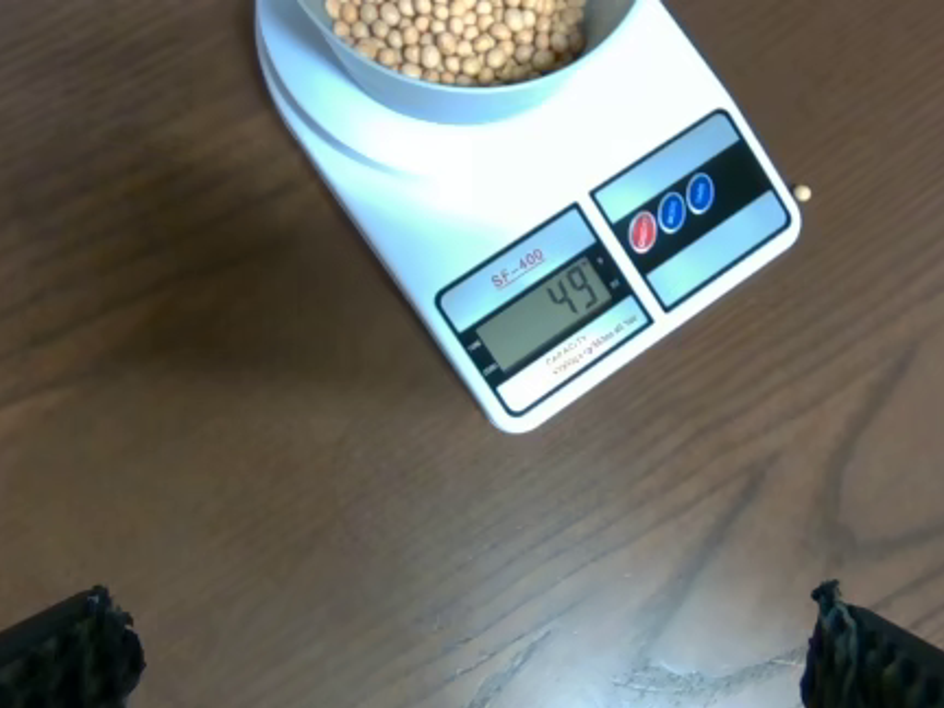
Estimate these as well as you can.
<question>what in-plane offset gets the end effector aligned with the bowl located at [455, 68] in the wrist cam view</question>
<answer>0.7 centimetres to the left, then 6.6 centimetres up</answer>
<question>hmm, the scale located at [527, 228]... left of my hand or right?</question>
<answer>right</answer>
<question>Looking down the gripper's axis, how far ahead of the tips is the bowl located at [455, 68]?</question>
<answer>19.2 centimetres</answer>
<question>Determine the axial distance between the fingertips and the scale located at [527, 228].</question>
<answer>19.7 centimetres</answer>
